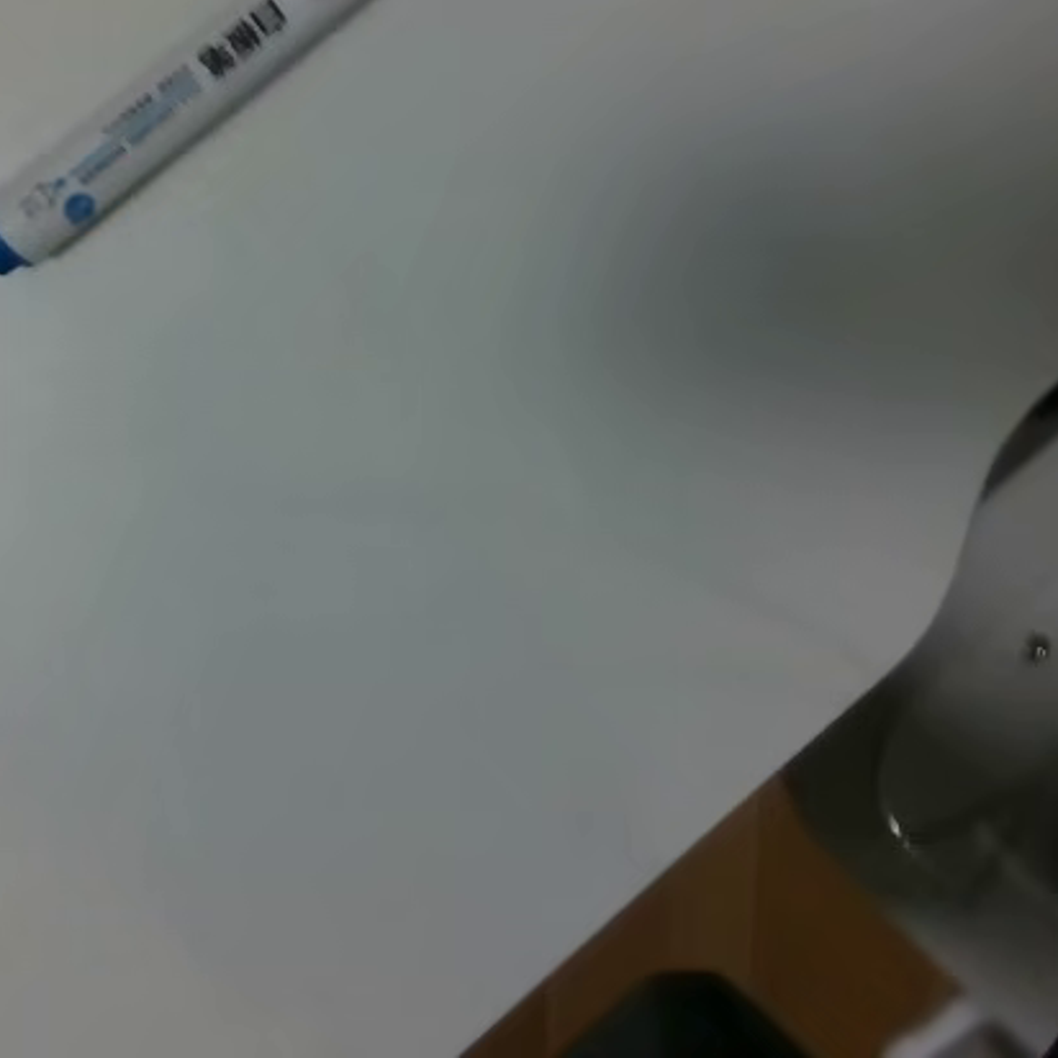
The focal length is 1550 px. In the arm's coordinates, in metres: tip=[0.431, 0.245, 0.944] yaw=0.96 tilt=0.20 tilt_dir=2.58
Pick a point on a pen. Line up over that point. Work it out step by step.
Pen: pixel (237, 44)
Where the gripper would land: (410, 392)
Offset right in the image ≈ -0.033 m
Offset up in the image ≈ 0.070 m
Image right, in the arm's axes = (cos(yaw), sin(yaw)) = (cos(0.96), sin(0.96)) = (0.574, 0.819)
Image up, in the arm's axes = (-sin(yaw), cos(yaw)) = (-0.819, 0.574)
Move = offset right × image right + offset up × image up = -0.033 × (0.574, 0.819) + 0.070 × (-0.819, 0.574) = (-0.076, 0.013) m
Target = tip + move = (0.431, 0.245) + (-0.076, 0.013) = (0.355, 0.258) m
Length of the move = √((-0.076)² + 0.013²) = 0.077 m
Lined up before the move (within 0.02 m)? 0.077 ≥ 0.02, so no
